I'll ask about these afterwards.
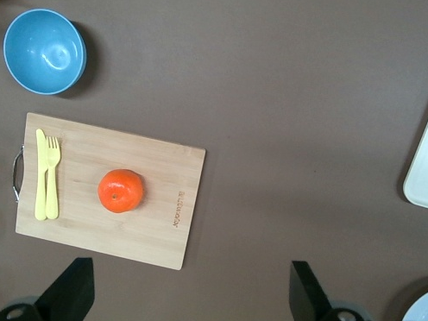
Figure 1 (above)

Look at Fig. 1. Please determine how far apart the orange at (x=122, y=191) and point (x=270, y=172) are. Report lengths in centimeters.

26.2 cm or so.

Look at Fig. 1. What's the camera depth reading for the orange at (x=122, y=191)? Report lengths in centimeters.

Looks like 55.7 cm.

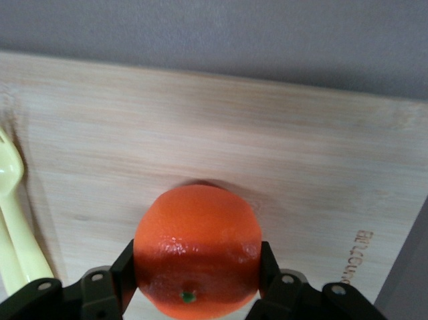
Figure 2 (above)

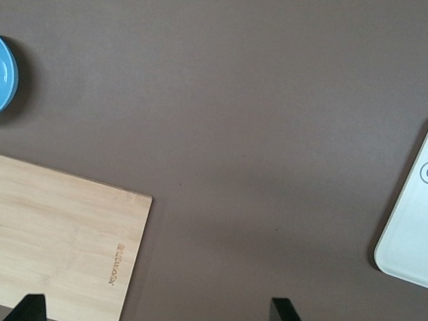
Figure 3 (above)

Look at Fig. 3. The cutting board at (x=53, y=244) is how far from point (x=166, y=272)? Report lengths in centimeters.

It's about 18.2 cm.

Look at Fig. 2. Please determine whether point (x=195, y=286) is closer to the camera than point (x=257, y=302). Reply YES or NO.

NO.

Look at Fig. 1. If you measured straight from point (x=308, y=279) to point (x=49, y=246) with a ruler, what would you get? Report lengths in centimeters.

approx 65.0 cm

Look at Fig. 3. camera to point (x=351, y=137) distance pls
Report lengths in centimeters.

About 59.6 cm from the camera.

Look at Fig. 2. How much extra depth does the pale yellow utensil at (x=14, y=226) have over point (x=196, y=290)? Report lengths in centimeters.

Just about 5.9 cm.

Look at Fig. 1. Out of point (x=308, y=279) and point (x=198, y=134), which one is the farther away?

Point (x=198, y=134) is further.

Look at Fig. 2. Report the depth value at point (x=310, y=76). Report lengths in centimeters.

14.9 cm, roughly.

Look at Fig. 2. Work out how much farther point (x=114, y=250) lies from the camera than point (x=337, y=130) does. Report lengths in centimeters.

4.9 cm farther.

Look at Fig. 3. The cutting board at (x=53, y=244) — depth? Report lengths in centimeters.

56.6 cm, roughly.

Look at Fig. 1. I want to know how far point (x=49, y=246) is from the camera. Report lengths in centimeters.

Roughly 65.8 cm.

